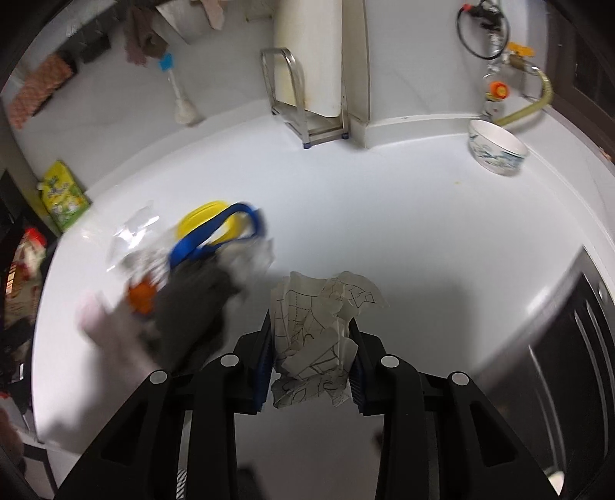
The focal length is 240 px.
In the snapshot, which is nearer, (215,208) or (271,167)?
(215,208)

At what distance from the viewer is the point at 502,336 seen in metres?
0.16

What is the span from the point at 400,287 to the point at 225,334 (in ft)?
0.49

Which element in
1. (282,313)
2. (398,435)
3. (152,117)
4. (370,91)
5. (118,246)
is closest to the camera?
(398,435)

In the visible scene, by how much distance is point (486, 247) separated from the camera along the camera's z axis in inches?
8.32

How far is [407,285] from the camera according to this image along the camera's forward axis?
0.20 m

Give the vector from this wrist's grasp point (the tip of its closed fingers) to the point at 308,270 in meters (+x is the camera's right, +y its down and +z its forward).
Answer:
(-0.002, -0.028, 0.093)

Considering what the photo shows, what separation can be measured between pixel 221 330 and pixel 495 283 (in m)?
0.26

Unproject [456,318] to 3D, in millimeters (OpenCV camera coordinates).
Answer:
(131, 50, 177)

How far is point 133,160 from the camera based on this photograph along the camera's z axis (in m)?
0.41

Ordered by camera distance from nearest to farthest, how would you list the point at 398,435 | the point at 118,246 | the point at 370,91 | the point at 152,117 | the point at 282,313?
the point at 398,435, the point at 282,313, the point at 118,246, the point at 370,91, the point at 152,117

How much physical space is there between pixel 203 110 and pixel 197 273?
45.7 centimetres

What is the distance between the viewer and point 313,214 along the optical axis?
263mm

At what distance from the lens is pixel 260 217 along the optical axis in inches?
10.45

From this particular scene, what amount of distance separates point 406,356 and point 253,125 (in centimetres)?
51.0

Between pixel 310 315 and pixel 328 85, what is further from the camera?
pixel 328 85

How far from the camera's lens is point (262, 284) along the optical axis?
0.722 ft

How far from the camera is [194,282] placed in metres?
0.14

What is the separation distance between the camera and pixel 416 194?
267 mm

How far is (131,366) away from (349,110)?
1.516ft

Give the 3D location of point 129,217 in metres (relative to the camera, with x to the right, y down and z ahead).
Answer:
(-0.317, -0.079, 0.324)

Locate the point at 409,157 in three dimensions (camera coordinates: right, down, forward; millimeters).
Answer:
(154, -159, 313)

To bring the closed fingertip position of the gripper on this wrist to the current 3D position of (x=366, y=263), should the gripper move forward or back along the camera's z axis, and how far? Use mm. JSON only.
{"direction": "forward", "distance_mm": 91}

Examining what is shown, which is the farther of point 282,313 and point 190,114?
point 190,114

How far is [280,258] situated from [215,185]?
0.601 feet

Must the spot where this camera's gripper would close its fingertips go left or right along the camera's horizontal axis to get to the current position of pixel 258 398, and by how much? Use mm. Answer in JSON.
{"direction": "left", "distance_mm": 18}

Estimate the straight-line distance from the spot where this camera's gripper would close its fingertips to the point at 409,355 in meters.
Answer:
0.10
